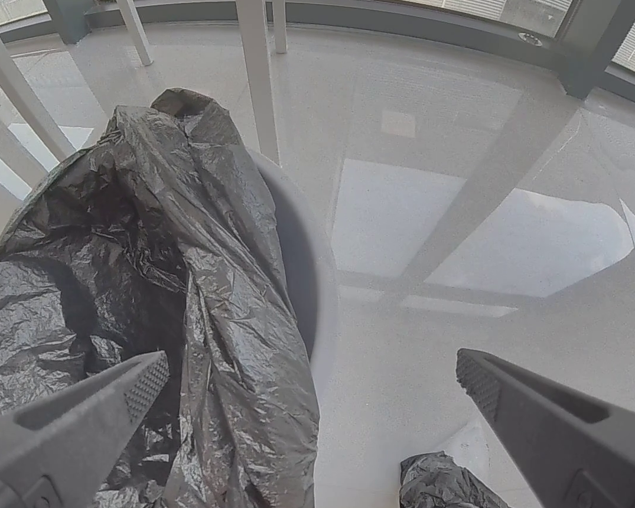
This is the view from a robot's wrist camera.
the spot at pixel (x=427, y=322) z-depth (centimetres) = 36.9
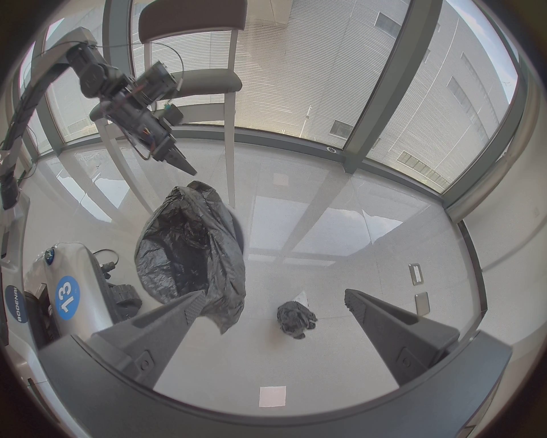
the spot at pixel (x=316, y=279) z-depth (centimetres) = 48.3
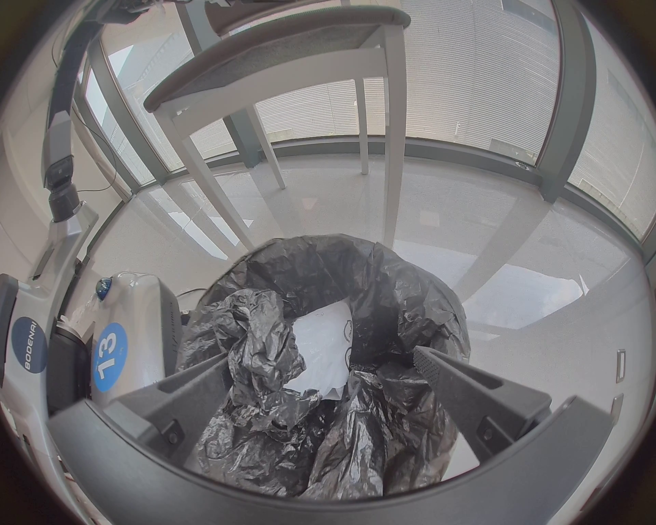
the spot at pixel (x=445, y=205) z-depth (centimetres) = 46.7
